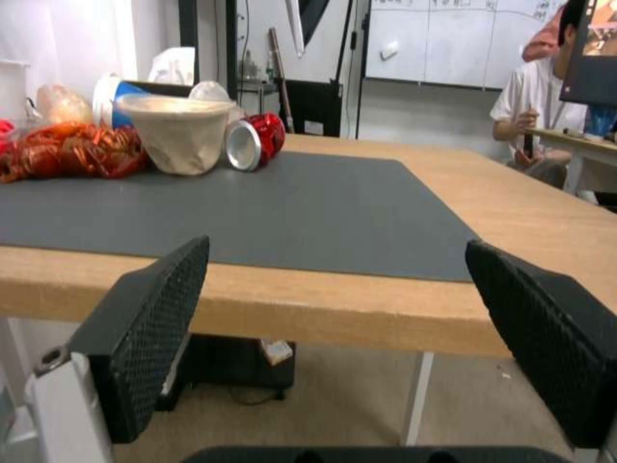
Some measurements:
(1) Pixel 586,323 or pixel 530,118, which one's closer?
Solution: pixel 586,323
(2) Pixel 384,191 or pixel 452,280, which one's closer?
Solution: pixel 452,280
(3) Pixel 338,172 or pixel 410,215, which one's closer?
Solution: pixel 410,215
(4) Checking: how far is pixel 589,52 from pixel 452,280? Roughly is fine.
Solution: 131 cm
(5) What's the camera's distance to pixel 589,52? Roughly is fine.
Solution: 107 cm
